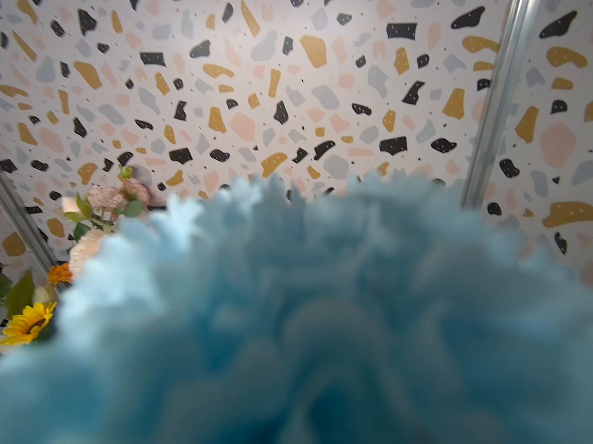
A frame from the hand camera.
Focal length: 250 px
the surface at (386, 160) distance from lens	21.8 inches
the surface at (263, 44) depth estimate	19.1 inches
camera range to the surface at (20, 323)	16.7 inches
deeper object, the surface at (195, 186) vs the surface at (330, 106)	the surface at (195, 186)
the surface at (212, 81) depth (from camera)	20.8 inches
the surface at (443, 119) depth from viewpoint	19.9 inches
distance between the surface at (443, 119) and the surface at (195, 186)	22.9 inches
